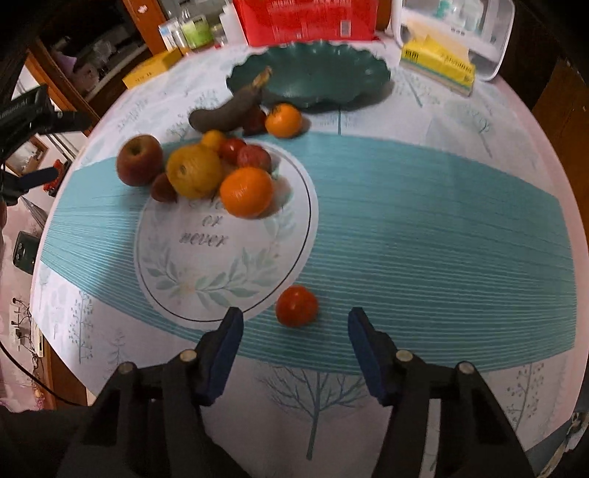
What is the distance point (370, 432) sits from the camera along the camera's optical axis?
0.427 ft

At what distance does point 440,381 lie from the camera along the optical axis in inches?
2.43

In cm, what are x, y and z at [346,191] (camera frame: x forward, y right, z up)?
(19.7, 4.7, 5.6)

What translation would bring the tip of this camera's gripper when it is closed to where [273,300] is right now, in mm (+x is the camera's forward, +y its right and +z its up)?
(46, -19, -1)

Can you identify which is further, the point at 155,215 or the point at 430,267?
the point at 155,215

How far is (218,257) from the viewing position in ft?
0.63

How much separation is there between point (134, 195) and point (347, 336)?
300 mm

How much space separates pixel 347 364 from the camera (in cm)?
15.2

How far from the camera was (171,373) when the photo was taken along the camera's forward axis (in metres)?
0.06

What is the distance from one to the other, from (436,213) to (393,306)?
9.9cm

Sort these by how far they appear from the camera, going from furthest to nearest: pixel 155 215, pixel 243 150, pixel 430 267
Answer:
pixel 155 215
pixel 243 150
pixel 430 267

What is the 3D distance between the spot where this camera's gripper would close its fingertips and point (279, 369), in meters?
0.06

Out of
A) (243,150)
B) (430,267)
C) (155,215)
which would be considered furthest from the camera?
(155,215)

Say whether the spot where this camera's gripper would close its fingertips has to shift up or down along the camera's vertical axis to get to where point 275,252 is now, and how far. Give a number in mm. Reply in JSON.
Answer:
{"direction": "up", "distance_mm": 36}

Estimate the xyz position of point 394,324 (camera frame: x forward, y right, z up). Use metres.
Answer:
(0.157, 0.076, -0.056)

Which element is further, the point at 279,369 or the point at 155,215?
the point at 155,215

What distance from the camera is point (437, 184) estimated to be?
0.620 feet

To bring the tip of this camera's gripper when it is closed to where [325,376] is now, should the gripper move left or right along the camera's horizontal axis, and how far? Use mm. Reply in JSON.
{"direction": "right", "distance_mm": 22}

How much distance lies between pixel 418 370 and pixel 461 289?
0.14m

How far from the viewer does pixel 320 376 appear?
0.15 meters

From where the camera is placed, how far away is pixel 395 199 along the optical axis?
0.621ft

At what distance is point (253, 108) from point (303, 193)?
0.326 ft

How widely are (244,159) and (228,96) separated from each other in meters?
0.19

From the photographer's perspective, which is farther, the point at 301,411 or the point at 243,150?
the point at 243,150

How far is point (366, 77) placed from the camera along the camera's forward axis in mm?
244

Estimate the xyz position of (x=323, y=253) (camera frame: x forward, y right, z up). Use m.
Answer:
(0.182, 0.022, 0.000)

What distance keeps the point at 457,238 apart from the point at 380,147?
123 millimetres
